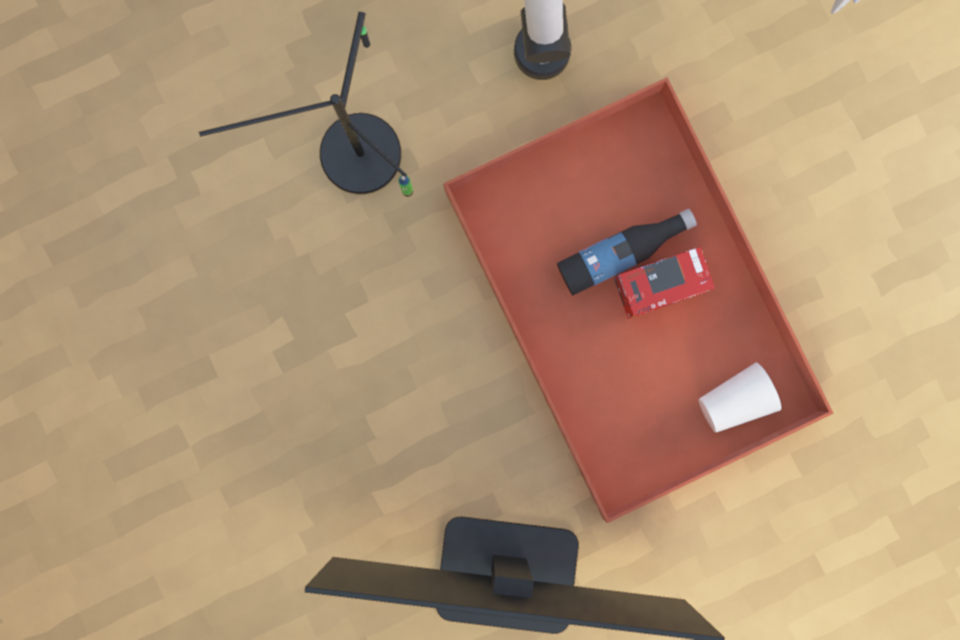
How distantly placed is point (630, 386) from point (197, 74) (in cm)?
88.6

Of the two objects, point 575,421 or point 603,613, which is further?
point 575,421

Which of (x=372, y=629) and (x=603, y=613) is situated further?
(x=372, y=629)

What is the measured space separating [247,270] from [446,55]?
1.598 feet

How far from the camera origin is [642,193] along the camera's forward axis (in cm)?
221.8

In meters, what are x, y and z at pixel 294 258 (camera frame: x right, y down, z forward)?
(-0.306, -0.102, 2.213)

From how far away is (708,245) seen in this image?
221.3 cm

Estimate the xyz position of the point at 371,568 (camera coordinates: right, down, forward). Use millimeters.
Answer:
(-164, 376, 2026)

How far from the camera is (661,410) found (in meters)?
2.20

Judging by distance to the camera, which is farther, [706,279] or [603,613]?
[706,279]

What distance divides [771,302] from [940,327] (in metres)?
0.30

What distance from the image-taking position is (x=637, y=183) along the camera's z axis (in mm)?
2219

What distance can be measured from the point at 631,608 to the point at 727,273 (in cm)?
59.7

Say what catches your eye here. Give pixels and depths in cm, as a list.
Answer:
- monitor [510,585]: 190.4 cm
- cup [740,399]: 212.0 cm

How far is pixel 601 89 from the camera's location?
7.322 ft

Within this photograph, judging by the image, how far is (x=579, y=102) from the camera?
2.23 m

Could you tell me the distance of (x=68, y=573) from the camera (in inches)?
85.85

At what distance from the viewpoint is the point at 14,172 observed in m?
2.22
